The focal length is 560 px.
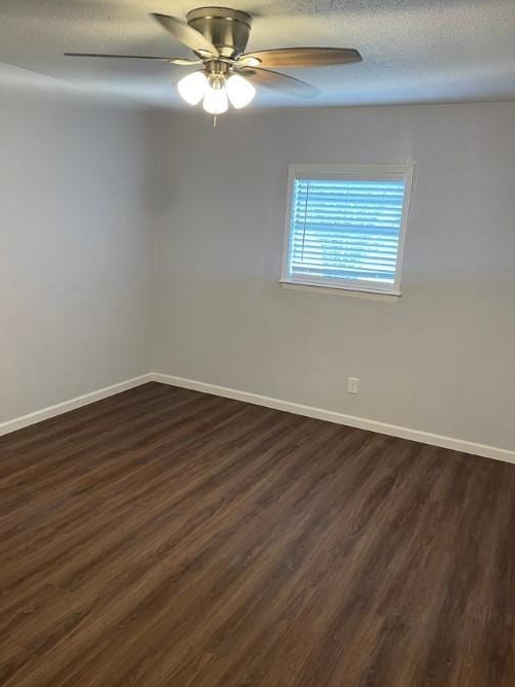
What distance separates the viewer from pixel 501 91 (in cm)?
331

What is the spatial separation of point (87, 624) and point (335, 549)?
1.23 metres

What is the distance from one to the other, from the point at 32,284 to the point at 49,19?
75.3 inches

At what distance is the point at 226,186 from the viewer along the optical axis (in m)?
4.70

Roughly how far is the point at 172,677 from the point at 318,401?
9.34ft

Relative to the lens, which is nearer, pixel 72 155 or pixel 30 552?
pixel 30 552

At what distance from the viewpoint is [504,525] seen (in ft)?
10.4

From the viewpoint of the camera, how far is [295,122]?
14.3 feet

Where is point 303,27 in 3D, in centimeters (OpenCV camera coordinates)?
(19, -132, 234)

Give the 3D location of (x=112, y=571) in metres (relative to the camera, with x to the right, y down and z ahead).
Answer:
(-0.65, 1.02, 2.53)

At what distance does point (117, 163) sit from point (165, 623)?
3.46 m

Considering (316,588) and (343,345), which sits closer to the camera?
(316,588)

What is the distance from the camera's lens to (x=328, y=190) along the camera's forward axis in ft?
14.2

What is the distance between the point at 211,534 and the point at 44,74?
304 centimetres

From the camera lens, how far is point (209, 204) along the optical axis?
479 centimetres

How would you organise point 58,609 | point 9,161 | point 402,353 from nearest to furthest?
point 58,609, point 9,161, point 402,353

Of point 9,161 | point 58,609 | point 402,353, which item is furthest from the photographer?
point 402,353

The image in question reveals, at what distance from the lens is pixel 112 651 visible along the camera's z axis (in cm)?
208

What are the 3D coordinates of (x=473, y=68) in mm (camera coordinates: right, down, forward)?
(1077, -1374, 2815)

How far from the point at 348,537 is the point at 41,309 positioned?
2.59 meters

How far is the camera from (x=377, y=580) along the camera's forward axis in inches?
103

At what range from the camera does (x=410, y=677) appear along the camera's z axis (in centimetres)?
208
